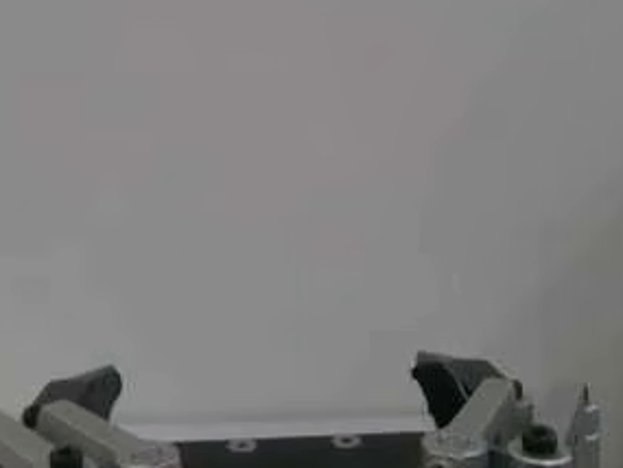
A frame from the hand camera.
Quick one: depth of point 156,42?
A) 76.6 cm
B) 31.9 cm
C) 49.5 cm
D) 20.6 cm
C
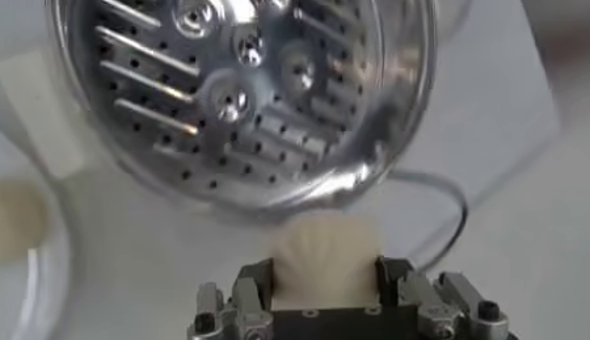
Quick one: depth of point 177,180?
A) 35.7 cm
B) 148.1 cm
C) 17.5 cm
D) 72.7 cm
A
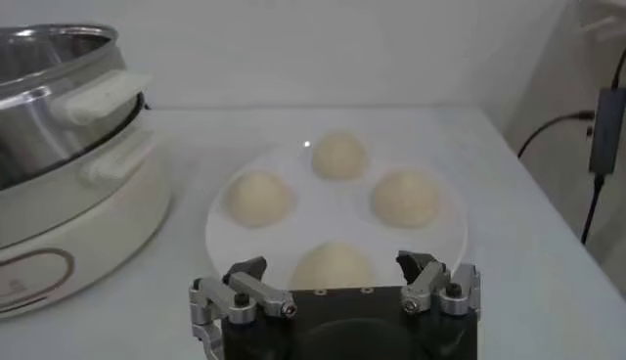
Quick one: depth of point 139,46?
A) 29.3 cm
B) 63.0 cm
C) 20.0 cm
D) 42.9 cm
B
